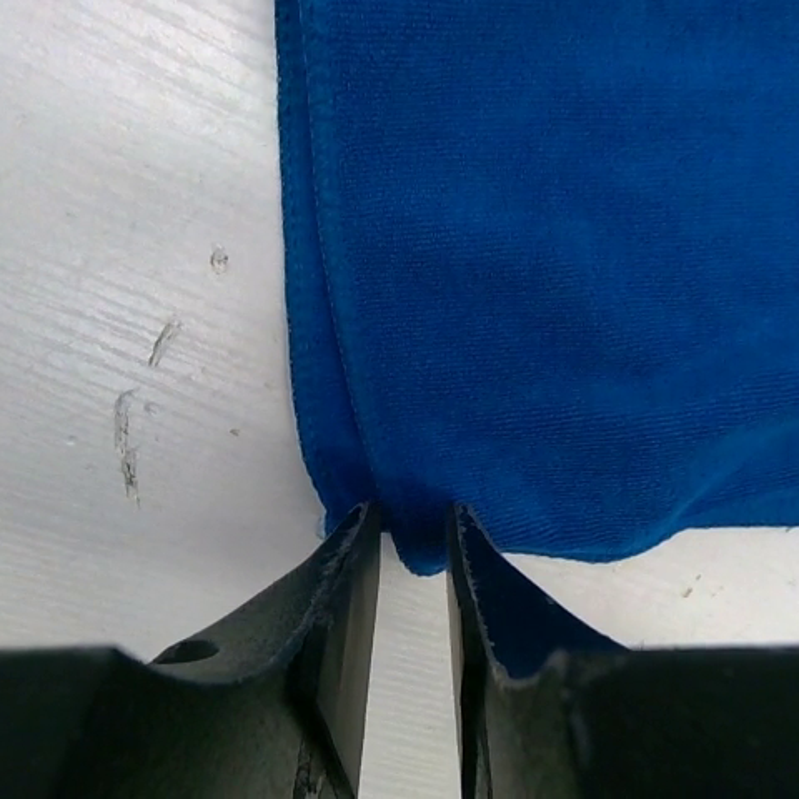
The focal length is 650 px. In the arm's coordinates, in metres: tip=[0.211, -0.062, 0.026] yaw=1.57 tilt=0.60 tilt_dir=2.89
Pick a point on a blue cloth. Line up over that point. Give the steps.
Blue cloth: pixel (630, 257)
Going straight down, the gripper lands at: (407, 488)
Offset right in the image ≈ 0.055 m
Offset up in the image ≈ 0.056 m
Image right, in the arm's axes = (cos(yaw), sin(yaw)) = (cos(1.57), sin(1.57)) = (0.001, 1.000)
Image up, in the arm's axes = (-sin(yaw), cos(yaw)) = (-1.000, 0.001)
Move = offset right × image right + offset up × image up = 0.055 × (0.001, 1.000) + 0.056 × (-1.000, 0.001) = (-0.056, 0.055) m
New position = tip + move = (0.211, -0.062) + (-0.056, 0.055) = (0.155, -0.007) m
Length of the move = √((-0.056)² + 0.055²) = 0.078 m
Lined up before the move (within 0.02 m)? 0.078 ≥ 0.02, so no
